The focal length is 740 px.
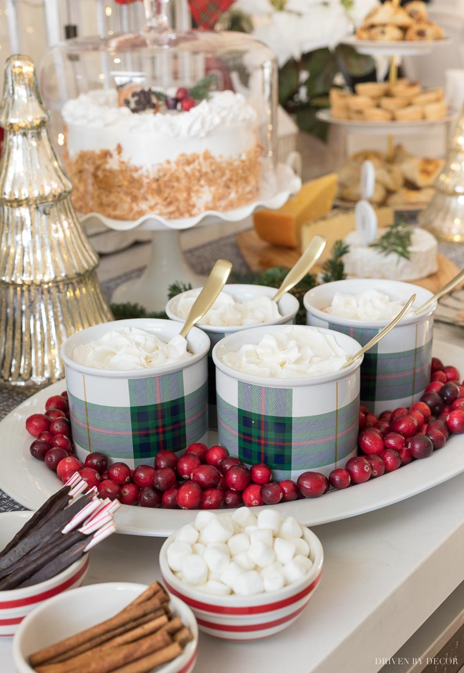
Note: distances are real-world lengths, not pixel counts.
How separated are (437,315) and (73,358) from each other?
0.53 meters

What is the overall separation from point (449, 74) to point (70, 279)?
58.4 inches

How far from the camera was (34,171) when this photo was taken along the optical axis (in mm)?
757

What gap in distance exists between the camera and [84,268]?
0.81 m

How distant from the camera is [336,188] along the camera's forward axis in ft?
5.03

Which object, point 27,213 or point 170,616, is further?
point 27,213

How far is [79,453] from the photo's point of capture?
1.99 feet

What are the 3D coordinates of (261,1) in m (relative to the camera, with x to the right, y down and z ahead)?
(0.06, -0.70, 1.55)

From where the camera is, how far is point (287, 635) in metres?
0.45

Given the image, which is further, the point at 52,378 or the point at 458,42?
the point at 458,42

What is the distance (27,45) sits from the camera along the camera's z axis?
1272mm

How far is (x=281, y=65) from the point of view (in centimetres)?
166

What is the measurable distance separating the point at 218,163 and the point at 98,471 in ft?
1.76

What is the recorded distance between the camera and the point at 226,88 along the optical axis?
1111 mm

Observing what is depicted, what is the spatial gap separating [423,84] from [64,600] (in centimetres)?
338

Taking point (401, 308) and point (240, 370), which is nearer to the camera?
point (240, 370)

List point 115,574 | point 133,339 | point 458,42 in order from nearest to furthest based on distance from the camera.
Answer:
point 115,574
point 133,339
point 458,42

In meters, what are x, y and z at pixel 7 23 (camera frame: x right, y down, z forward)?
(-0.36, -0.50, 1.19)

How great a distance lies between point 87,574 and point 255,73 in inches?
33.3

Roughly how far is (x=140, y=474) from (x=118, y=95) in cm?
66

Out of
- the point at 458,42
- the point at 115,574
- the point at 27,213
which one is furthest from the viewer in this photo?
the point at 458,42

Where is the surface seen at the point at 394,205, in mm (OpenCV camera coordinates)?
(333, -268, 1521)

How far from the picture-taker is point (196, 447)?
580mm
